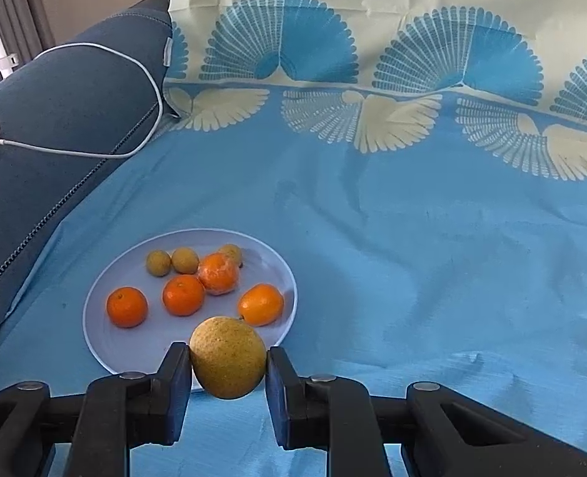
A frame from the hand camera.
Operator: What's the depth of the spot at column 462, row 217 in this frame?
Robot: Looks like 0.501 m.
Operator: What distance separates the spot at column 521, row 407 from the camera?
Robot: About 0.316 m from the camera.
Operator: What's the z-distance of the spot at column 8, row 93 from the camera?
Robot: About 0.480 m from the camera.
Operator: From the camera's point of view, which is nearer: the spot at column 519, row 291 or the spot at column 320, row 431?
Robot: the spot at column 320, row 431
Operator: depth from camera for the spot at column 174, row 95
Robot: The spot at column 174, row 95 sits about 0.722 m away.
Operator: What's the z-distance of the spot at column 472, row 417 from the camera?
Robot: It's about 0.081 m away.
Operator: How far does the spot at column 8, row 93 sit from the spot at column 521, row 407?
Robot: They're about 0.633 m apart.
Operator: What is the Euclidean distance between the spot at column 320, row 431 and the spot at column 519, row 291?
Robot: About 0.391 m, straight-line.
